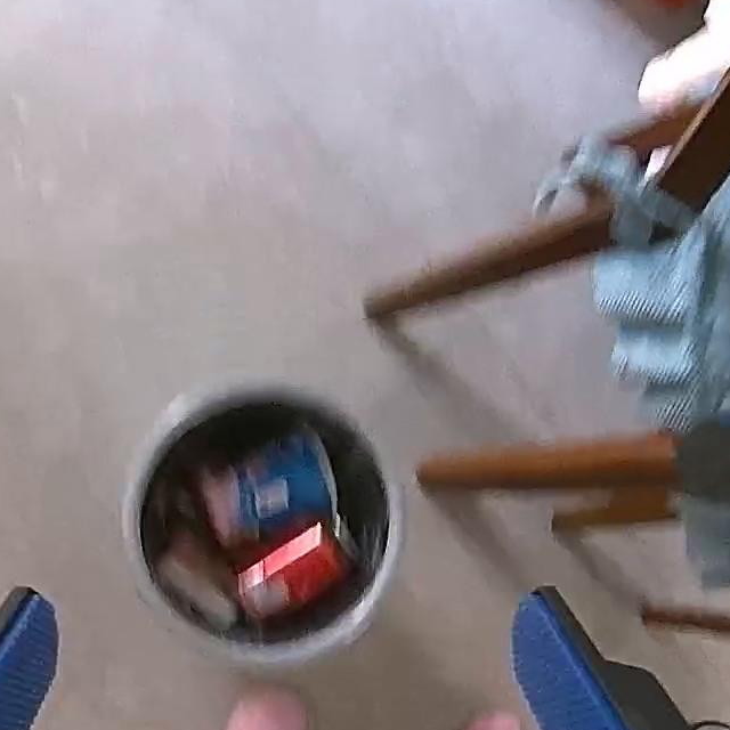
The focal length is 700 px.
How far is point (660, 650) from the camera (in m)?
0.892
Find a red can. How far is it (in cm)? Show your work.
Location: (303, 568)
Opposite edges: (243, 606), (341, 544)
Apparent span = √((341 - 243)² + (606 - 544)²) = 116 px
Physical span ≈ 9.8 cm
Depth = focal length · physical span / apparent span = 700 · 9.8 / 116 = 59.1 cm
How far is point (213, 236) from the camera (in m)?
0.780
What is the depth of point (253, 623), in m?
0.591
